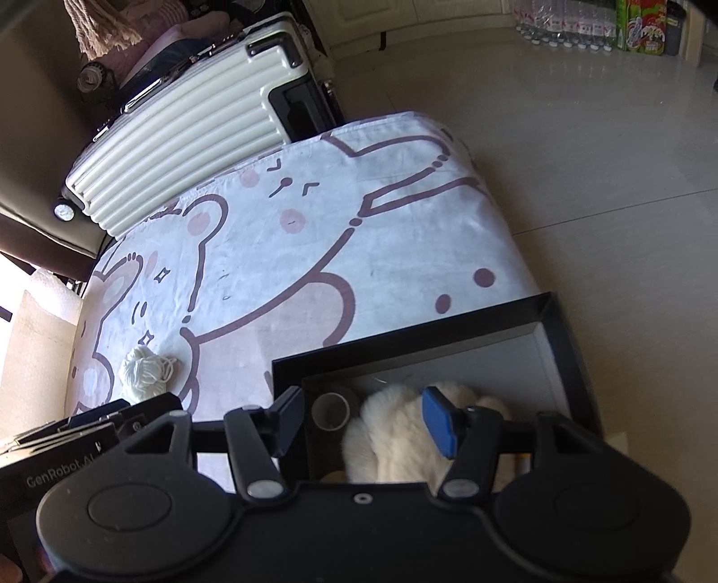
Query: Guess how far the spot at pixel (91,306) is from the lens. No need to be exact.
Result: It's about 19 inches away.
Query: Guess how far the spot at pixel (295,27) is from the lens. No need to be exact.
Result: It's about 13 inches away.
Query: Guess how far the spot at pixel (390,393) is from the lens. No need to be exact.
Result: It's about 8 inches away.
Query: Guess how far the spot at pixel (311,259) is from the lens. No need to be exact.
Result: It's about 13 inches away.
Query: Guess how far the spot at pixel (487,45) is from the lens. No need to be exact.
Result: It's about 32 inches away.
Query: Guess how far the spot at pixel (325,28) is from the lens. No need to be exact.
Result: It's about 34 inches away.
